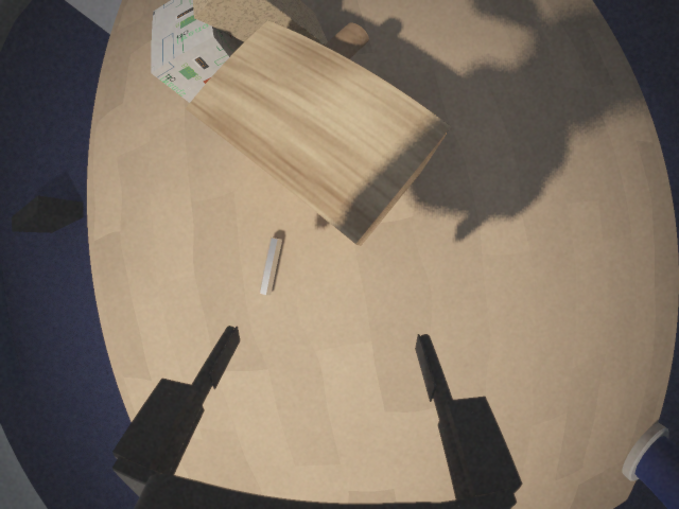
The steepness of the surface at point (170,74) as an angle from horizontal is 90 deg.
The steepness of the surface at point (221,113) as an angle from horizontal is 0 deg.
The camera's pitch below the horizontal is 84 deg.
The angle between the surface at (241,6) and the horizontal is 90 deg.
